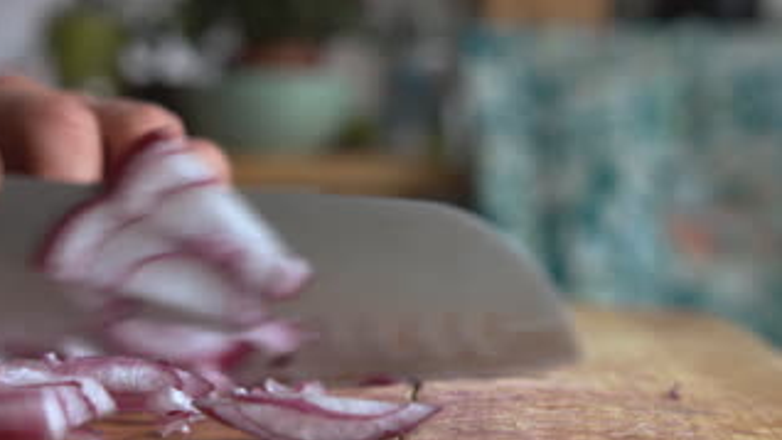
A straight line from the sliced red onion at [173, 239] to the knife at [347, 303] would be 5 centimetres long.
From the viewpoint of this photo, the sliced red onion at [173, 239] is 43 centimetres away.
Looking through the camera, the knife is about 45 centimetres away.
